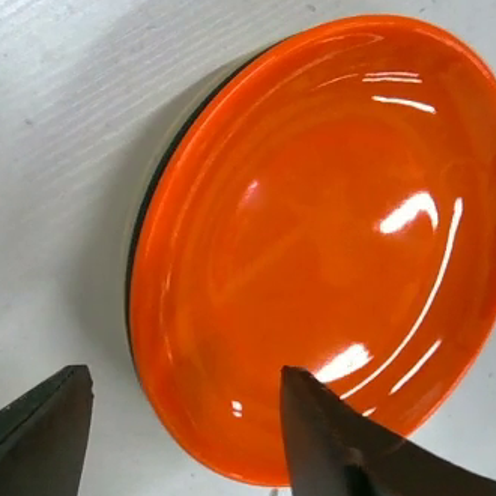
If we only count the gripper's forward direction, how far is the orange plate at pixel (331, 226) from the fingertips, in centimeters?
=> 6.4 cm ahead.
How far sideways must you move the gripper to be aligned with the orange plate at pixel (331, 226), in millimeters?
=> 48 mm to the right to line up with the orange plate at pixel (331, 226).
